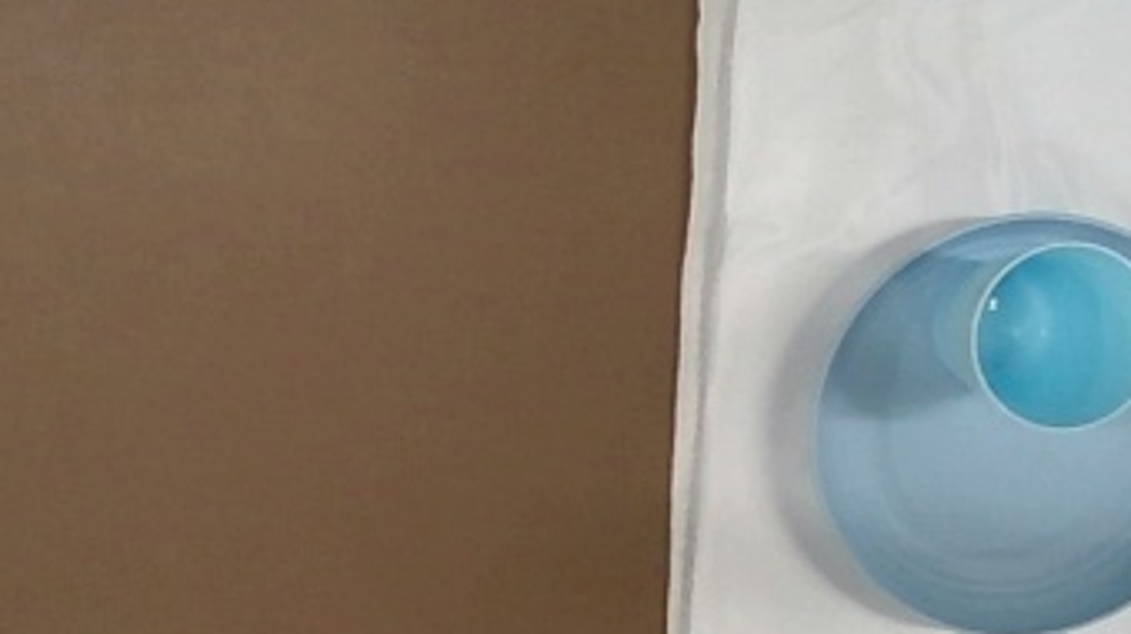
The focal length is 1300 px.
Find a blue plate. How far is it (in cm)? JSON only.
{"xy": [1005, 528], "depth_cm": 61.9}
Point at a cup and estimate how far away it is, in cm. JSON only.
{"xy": [1049, 328], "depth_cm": 58.3}
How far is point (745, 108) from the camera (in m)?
0.594
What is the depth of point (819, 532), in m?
0.628
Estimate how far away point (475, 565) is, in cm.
63.7
